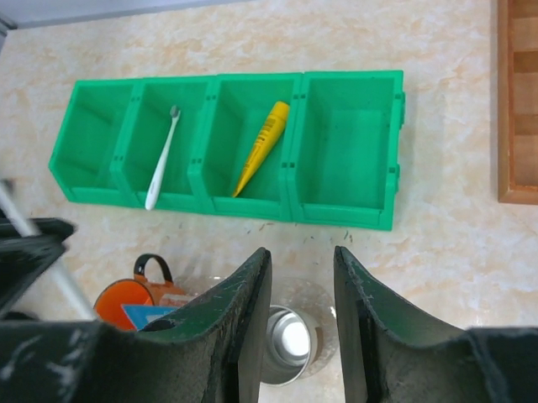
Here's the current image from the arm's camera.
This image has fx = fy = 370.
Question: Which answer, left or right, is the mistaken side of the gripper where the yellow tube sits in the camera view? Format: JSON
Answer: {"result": "right"}

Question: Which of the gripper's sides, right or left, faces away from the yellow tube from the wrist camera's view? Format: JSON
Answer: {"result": "right"}

